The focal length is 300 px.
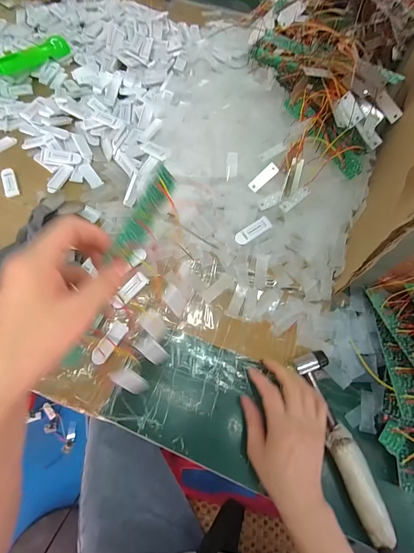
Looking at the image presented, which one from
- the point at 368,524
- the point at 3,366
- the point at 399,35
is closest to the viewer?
the point at 3,366

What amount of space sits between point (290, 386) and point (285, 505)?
0.114 m

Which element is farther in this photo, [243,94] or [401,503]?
[243,94]

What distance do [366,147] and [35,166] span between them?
0.526 metres

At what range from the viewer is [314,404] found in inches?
13.23

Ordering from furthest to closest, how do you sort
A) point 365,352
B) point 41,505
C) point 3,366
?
point 41,505 → point 365,352 → point 3,366

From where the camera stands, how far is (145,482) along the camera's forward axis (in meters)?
0.492

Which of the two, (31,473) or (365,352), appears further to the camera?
(31,473)

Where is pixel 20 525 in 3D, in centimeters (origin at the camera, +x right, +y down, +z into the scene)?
(-52.6, 70.3, 85.0)

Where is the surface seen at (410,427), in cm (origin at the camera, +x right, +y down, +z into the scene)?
(23.5, 17.5, 34.7)

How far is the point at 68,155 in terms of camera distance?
0.516 meters

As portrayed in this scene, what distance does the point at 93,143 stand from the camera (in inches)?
21.36

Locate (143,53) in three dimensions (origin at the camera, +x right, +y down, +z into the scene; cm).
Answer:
(-13.5, -47.1, 63.5)

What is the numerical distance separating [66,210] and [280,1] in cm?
59.9

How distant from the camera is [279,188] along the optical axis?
0.440 metres

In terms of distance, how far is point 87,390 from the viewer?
37.6cm

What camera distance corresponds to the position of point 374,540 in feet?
1.019

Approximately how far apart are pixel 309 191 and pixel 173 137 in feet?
0.768

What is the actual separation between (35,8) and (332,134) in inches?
31.71

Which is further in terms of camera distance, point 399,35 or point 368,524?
point 399,35

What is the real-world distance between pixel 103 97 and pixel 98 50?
174mm

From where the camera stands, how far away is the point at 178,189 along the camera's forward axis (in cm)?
45.7

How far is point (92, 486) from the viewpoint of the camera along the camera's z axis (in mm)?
498
